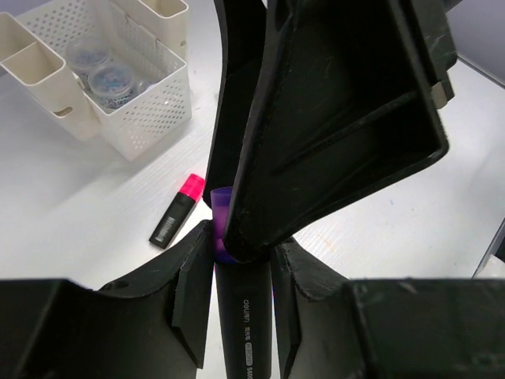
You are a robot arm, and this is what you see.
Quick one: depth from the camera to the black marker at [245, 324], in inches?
approximately 5.7 inches

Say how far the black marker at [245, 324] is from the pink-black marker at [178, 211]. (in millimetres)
approximately 265 millimetres

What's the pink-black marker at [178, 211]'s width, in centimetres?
approximately 2.8 centimetres

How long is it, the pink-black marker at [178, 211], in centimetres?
approximately 10.4 centimetres

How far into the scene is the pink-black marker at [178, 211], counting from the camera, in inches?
approximately 15.3 inches

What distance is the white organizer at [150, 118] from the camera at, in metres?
approximately 0.392 metres

